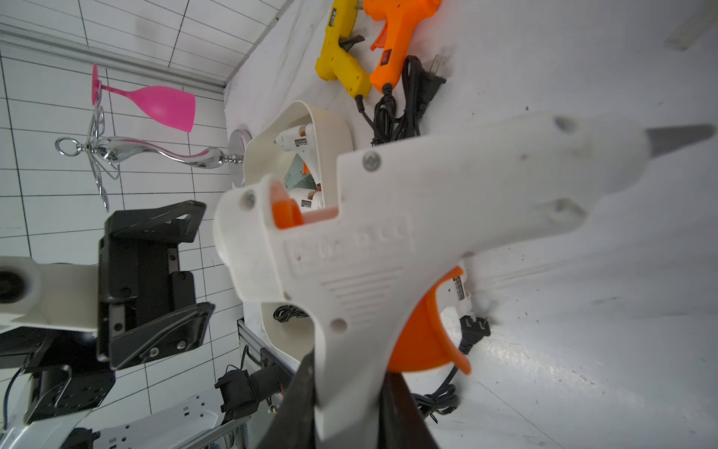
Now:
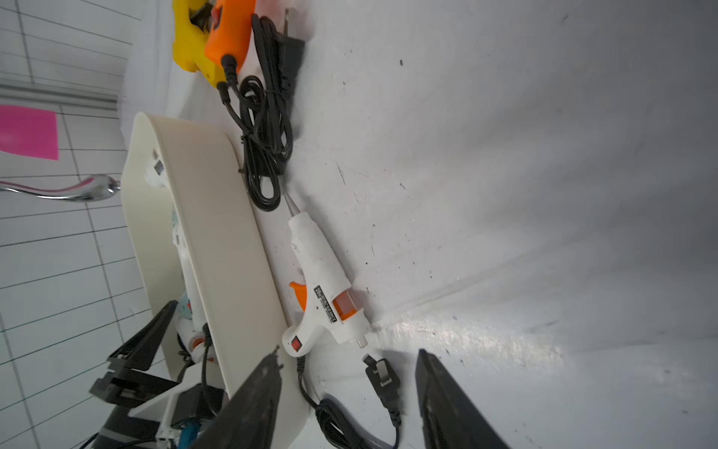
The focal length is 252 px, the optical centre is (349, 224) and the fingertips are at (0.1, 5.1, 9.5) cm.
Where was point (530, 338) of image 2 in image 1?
[595, 307]
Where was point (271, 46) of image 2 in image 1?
[418, 79]
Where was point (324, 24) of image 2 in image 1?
[463, 69]
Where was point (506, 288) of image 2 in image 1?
[583, 272]
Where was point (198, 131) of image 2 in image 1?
[333, 120]
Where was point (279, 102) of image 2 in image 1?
[415, 119]
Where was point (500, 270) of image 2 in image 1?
[583, 259]
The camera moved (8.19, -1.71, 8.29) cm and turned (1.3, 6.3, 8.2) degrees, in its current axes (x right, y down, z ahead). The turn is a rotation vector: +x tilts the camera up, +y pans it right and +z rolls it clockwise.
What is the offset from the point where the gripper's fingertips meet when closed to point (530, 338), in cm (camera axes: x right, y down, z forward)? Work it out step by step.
Same point in image 1: (595, 307)
Lens distortion: small
Without the rotation = (595, 307) rotated by (-1.3, -6.3, -8.2) degrees = (556, 274)
Shift in y = 274 - 338 = -64 px
Pixels from centre = 274 - 224 = 50 px
Depth = (focal length * move down - pixels from centre * move ahead) / shift = (252 * (-1.71) - 50 * 8.29) / (-64) = (-430.92 - 414.5) / (-64) = -845.42 / (-64) = 13.2 cm
Right of the camera: about 9.6 cm
Down from the camera: about 5.6 cm
Offset = (right, down, depth) - fingertips = (9.6, 5.6, 13.2) - (0.1, 5.1, 9.5) = (9.5, 0.5, 3.7) cm
Between the fingers? no
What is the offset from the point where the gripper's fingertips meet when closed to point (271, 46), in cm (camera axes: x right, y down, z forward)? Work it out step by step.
Same point in image 1: (418, 79)
Lens distortion: small
Without the rotation = (418, 79) rotated by (-1.3, -6.3, -8.2) degrees = (368, 83)
Shift in x = 368 - 271 = 97 px
Pixels from centre = 368 - 349 = 19 px
Depth = (focal length * move right - pixels from centre * move ahead) / shift = (252 * 8.19 - 19 * 8.29) / 97 = (2063.88 - 157.51) / 97 = 1906.37 / 97 = 19.7 cm
Right of the camera: about -6.0 cm
Down from the camera: about -13.0 cm
Offset = (right, down, depth) - fingertips = (-6.0, -13.0, 19.7) - (0.1, 5.1, 9.5) = (-6.1, -18.1, 10.2) cm
Between the fingers? no
